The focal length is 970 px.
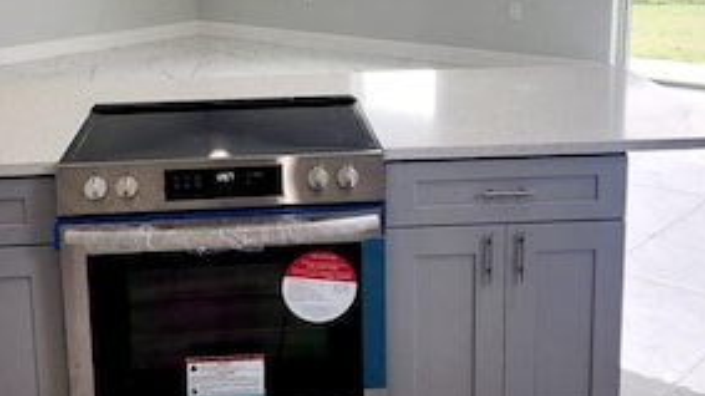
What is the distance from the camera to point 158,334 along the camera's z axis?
6.69ft

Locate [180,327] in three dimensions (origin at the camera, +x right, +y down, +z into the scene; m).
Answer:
(-0.36, 0.27, 2.04)

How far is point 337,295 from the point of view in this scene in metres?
2.03

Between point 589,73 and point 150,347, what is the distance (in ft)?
4.77

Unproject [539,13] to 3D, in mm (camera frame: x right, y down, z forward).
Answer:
(1314, -1301, 6797)

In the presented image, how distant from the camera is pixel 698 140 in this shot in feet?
6.64

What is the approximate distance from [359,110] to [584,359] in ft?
2.48

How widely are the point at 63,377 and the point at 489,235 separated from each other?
3.14ft

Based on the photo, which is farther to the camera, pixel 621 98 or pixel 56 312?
pixel 621 98

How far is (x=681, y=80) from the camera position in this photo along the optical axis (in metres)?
6.45

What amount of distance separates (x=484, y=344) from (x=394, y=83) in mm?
789

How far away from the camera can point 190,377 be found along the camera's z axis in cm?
206

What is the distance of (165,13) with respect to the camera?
8.34m

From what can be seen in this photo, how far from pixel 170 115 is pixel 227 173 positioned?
0.47 metres

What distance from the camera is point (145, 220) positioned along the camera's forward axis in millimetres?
1914

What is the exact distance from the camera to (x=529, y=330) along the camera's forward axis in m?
2.19

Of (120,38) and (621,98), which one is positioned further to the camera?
(120,38)

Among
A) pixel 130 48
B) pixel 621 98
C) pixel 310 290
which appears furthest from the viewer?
pixel 130 48

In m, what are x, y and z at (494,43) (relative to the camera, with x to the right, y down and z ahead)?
(1.04, -1.13, 7.07)

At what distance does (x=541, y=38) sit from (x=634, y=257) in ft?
11.5

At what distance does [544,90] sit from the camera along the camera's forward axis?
251 centimetres

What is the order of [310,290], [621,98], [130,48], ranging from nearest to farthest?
1. [310,290]
2. [621,98]
3. [130,48]
